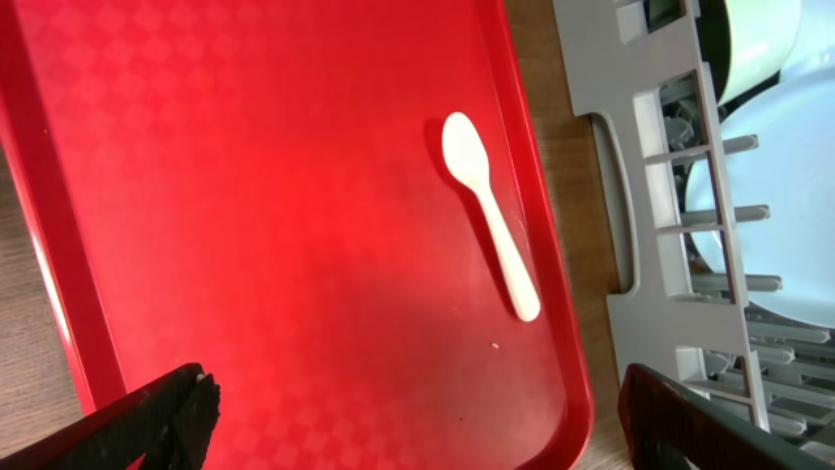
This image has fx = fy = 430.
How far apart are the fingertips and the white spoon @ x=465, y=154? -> 8.7 inches
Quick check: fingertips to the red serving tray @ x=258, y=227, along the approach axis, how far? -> 6.0 inches
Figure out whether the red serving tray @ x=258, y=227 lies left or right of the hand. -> left
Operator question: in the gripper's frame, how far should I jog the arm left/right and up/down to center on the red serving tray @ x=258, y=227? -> left by 3.6 inches and down by 1.3 inches
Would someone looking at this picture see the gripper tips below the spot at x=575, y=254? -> yes
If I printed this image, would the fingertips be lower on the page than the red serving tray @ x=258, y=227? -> yes
